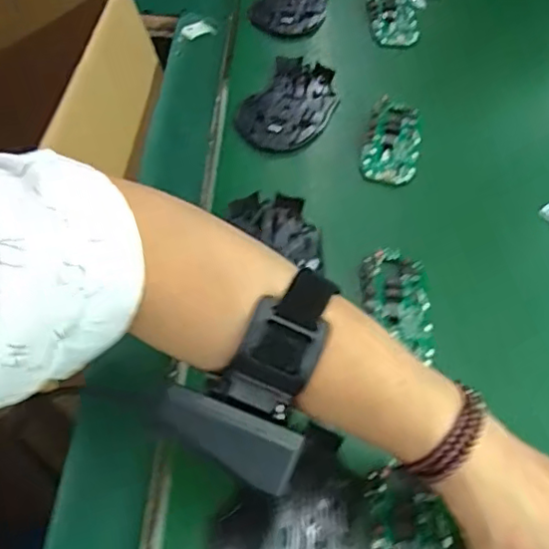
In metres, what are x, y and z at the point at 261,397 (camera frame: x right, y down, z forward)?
(-0.006, 0.059, 0.300)

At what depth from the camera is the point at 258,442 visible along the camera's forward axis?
0.288m

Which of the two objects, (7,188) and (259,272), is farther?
(259,272)

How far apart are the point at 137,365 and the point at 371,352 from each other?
12.7 centimetres

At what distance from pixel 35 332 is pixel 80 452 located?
0.391 ft

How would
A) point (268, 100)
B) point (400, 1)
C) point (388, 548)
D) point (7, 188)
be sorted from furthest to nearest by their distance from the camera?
point (400, 1) → point (268, 100) → point (388, 548) → point (7, 188)

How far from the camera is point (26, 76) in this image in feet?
1.993

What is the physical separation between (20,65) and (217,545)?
47.9 cm

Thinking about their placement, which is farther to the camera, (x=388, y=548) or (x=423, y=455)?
(x=388, y=548)

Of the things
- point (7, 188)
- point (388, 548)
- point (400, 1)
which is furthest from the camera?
point (400, 1)

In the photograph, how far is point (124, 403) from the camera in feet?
1.116

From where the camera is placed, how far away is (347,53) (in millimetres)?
606

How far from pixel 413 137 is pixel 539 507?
0.329 meters

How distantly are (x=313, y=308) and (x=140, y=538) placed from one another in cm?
16.2

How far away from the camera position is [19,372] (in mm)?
256

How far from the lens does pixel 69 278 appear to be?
0.250 metres

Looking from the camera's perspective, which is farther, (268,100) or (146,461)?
(268,100)

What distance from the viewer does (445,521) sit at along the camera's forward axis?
13.72 inches

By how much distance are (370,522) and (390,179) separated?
0.263 metres

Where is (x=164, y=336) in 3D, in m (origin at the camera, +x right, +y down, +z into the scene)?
(-0.053, 0.030, 0.303)

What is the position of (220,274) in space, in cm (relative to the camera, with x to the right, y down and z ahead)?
(-2.5, 0.0, 28.9)

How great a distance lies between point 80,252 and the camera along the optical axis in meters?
0.260

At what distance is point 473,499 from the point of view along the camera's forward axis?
0.278 metres
